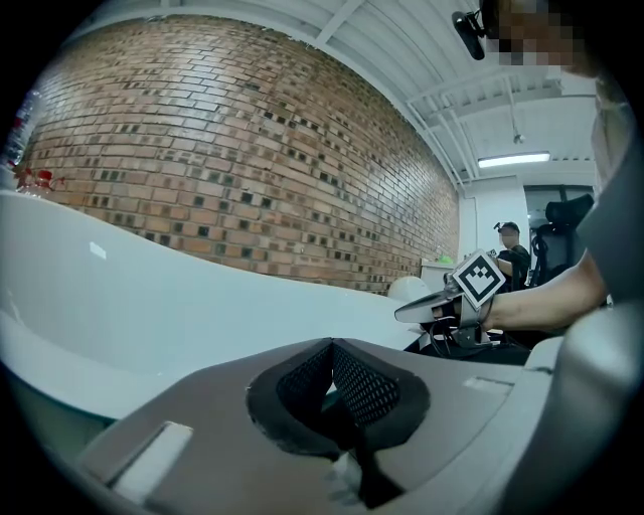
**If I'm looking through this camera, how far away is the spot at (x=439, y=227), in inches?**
69.2 in or so.

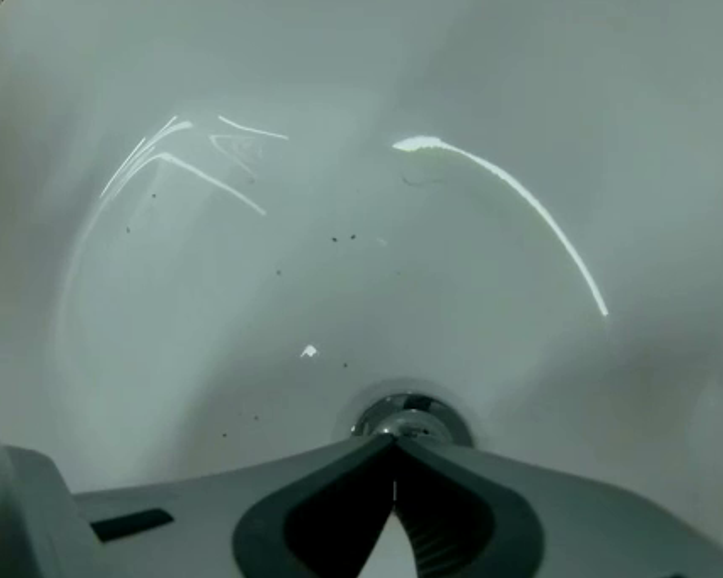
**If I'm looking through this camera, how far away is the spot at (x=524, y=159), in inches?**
4.4 in or so.

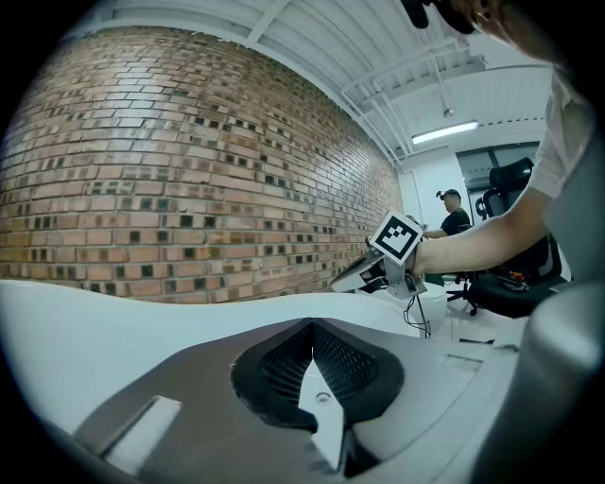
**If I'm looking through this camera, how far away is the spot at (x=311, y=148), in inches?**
35.8 in or so.

